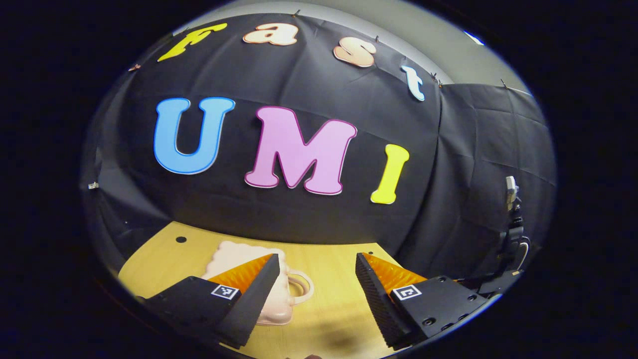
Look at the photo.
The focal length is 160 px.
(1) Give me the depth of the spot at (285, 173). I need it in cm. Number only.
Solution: 56.4
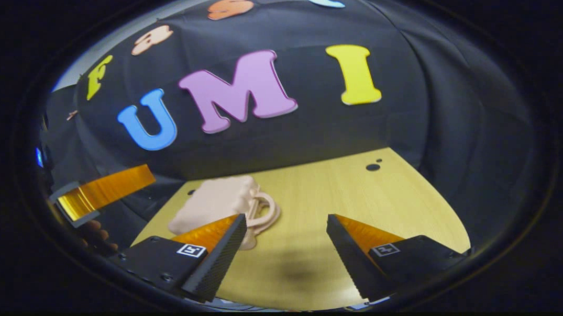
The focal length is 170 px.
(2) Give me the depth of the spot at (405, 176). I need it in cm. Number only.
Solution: 48.6
